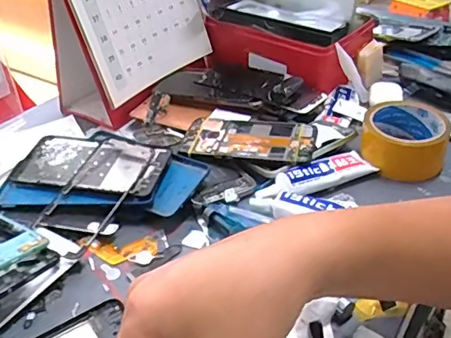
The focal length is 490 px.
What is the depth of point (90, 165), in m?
0.521
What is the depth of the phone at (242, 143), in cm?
56.4
